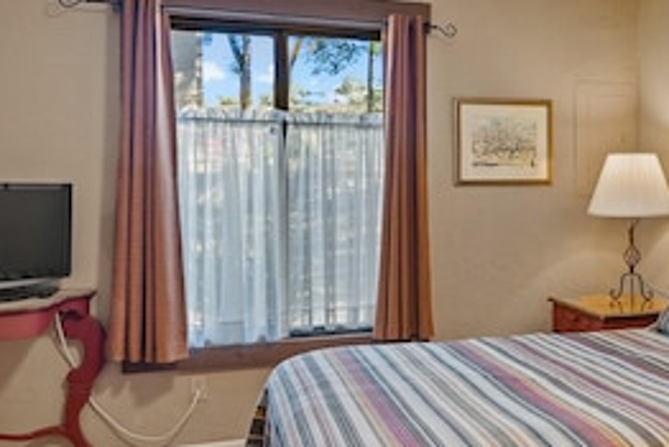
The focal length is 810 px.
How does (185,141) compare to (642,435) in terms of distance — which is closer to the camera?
(642,435)

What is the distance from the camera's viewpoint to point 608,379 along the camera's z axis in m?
2.46

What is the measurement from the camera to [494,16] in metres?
4.24

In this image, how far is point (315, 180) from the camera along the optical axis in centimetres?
419

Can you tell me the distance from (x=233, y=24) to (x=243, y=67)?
0.21 m

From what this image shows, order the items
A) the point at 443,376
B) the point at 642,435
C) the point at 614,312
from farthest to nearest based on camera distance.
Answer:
1. the point at 614,312
2. the point at 443,376
3. the point at 642,435

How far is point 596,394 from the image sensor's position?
2.29 meters

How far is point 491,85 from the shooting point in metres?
4.25

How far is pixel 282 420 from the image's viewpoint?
2.48 m

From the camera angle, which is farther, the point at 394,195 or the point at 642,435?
the point at 394,195

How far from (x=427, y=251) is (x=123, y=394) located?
154cm

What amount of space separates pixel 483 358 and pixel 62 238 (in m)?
1.93

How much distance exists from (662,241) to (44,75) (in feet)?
10.2

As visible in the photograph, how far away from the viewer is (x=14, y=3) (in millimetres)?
3880

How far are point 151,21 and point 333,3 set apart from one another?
0.84 meters

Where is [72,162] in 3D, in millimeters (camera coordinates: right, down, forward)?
(-1120, -281, 3953)

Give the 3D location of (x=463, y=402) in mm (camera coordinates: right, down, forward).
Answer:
(374, 510, 2297)

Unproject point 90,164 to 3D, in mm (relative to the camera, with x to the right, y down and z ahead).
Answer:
(-1050, -271, 3963)

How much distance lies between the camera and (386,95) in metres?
4.06

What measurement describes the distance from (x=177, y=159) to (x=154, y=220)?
0.31 meters

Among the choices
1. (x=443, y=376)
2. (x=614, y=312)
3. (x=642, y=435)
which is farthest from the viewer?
(x=614, y=312)

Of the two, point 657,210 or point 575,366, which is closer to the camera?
point 575,366

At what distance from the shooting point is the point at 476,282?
4.29m
